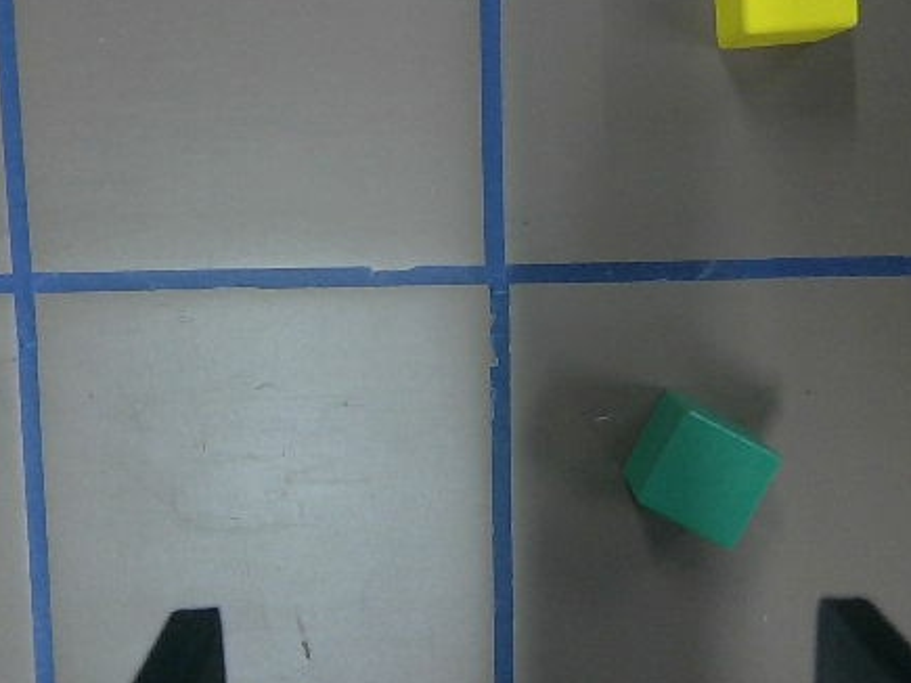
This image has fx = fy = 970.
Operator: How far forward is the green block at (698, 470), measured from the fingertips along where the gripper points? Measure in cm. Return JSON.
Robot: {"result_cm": 26.9}
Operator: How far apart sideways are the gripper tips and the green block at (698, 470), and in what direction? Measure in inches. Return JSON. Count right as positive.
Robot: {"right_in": 4.0}
